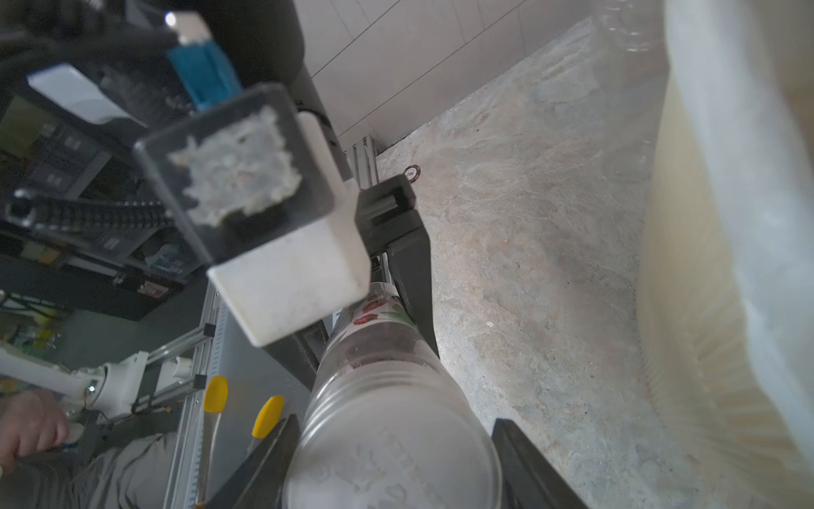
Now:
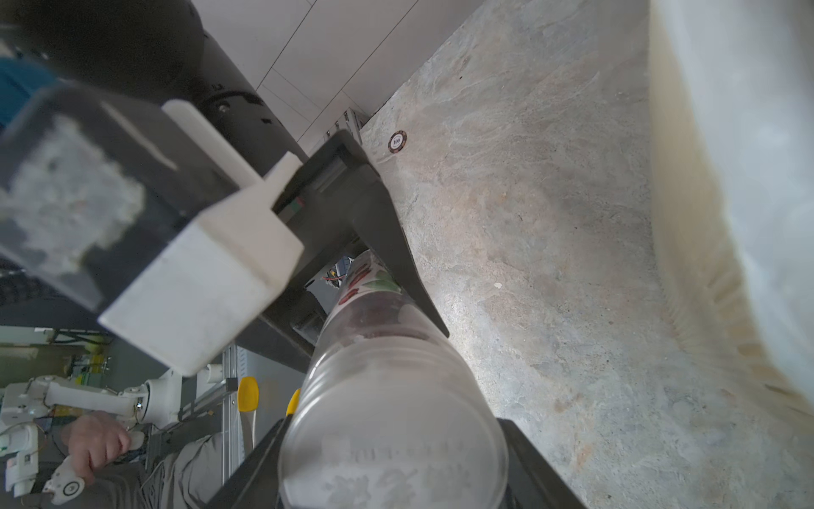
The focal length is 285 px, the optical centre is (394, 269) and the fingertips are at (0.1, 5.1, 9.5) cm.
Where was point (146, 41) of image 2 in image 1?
[248, 47]
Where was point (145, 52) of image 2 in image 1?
[244, 55]
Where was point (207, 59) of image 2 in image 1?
[299, 78]
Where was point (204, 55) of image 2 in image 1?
[299, 74]
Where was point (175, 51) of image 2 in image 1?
[272, 61]
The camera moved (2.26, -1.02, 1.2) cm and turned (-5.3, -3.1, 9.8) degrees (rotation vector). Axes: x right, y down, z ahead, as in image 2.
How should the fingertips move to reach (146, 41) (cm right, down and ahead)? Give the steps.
Match in image 1: (248, 47)
Lens distortion: small
With the camera's turn undone = (248, 47) rotated by (5.3, 3.1, -9.8) degrees = (218, 38)
Shift in x = 218 − 146 = 72 px
Pixels from centre = 218 − 394 = -176 px
Depth = (focal length × move right − pixels from centre × move ahead) ÷ shift = (285 × 2.26 − (-176) × 1.2) ÷ 72 = (644.1 − (-211.2)) ÷ 72 = 855.3 ÷ 72 = 11.9 cm
Right of the camera ≈ -10.4 cm
Down from the camera ≈ -8.9 cm
Offset = (right, down, depth) − fingertips = (-10.4, -8.9, 11.9) − (0.1, 5.1, 9.5) = (-10.5, -14.0, 2.4) cm
Between the fingers? no
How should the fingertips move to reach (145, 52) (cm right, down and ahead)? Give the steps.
Match in image 1: (244, 55)
Lens distortion: small
With the camera's turn undone = (244, 55) rotated by (5.3, 3.1, -9.8) degrees = (216, 48)
Shift in x = 216 − 145 = 71 px
Pixels from centre = 216 − 394 = -178 px
Depth = (focal length × move right − pixels from centre × move ahead) ÷ shift = (285 × 2.26 − (-178) × 1.2) ÷ 71 = (644.1 − (-213.6)) ÷ 71 = 857.7 ÷ 71 = 12.1 cm
Right of the camera ≈ -10.6 cm
Down from the camera ≈ -8.6 cm
Offset = (right, down, depth) − fingertips = (-10.6, -8.6, 12.1) − (0.1, 5.1, 9.5) = (-10.7, -13.7, 2.6) cm
Between the fingers? no
